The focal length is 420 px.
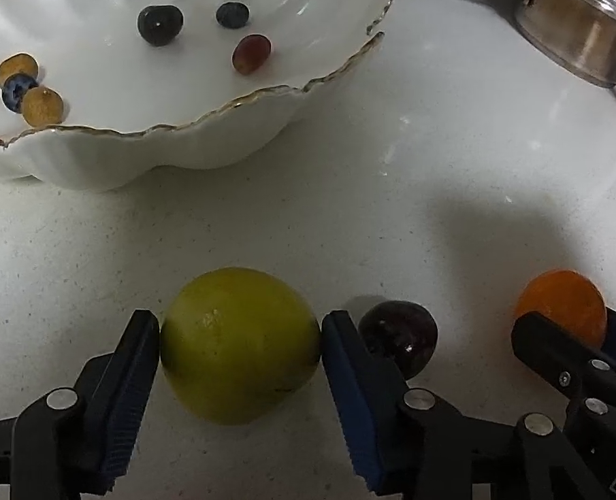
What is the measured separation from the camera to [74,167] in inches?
4.78

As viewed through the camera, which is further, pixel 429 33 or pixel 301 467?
pixel 429 33

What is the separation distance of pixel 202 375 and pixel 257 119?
8.4cm

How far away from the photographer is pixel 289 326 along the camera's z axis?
110 mm

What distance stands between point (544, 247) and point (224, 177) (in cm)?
17.2

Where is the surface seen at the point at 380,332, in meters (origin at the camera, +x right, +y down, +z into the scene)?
(0.025, 0.028, 0.140)

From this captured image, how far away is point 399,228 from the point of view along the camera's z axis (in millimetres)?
192

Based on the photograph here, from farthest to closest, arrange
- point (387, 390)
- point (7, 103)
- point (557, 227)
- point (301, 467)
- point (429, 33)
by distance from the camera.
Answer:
point (429, 33) > point (557, 227) > point (7, 103) > point (301, 467) > point (387, 390)

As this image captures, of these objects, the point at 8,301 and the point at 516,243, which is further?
the point at 516,243

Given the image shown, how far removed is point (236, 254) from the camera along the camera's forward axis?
171 mm

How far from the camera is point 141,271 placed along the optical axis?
6.25 inches

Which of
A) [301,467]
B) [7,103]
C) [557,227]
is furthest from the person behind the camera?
[557,227]

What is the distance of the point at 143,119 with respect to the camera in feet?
0.646

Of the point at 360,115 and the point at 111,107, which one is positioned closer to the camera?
the point at 111,107

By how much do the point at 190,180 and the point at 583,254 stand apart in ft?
0.716

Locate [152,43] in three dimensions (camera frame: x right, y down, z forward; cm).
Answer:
(-9.6, -13.0, 22.8)

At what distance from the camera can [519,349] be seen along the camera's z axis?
0.145 meters

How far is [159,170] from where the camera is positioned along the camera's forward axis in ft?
0.619

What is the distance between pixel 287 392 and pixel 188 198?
106mm

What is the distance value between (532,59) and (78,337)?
1.382 ft

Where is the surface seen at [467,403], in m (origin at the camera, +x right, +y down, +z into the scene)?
(0.064, 0.061, 0.150)

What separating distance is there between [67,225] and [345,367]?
139 millimetres

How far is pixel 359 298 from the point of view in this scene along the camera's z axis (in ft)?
0.553
